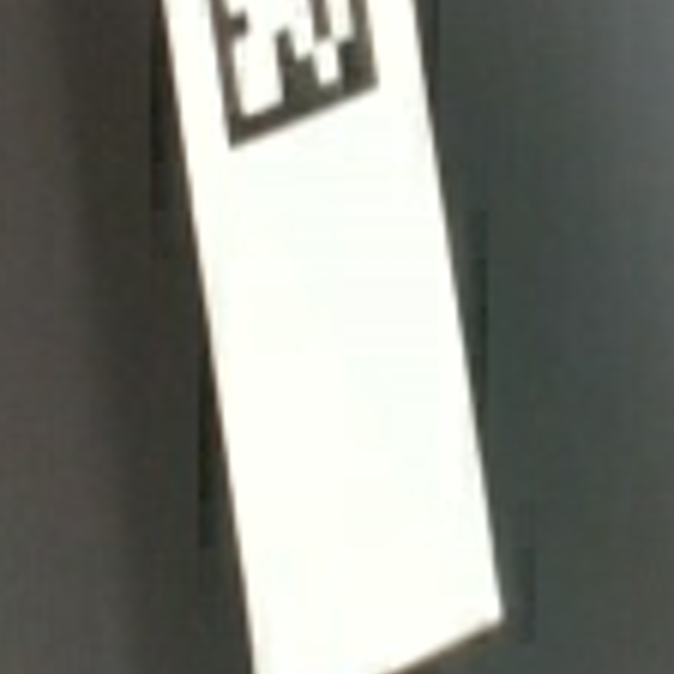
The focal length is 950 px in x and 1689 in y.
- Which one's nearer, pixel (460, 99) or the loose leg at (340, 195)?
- The loose leg at (340, 195).
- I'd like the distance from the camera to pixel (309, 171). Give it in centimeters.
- 12.1 centimeters.
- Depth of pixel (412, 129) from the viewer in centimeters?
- 12.1 centimeters.
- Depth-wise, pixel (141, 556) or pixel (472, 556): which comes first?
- Pixel (472, 556).
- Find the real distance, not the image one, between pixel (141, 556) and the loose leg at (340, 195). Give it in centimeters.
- 5.1 centimeters.
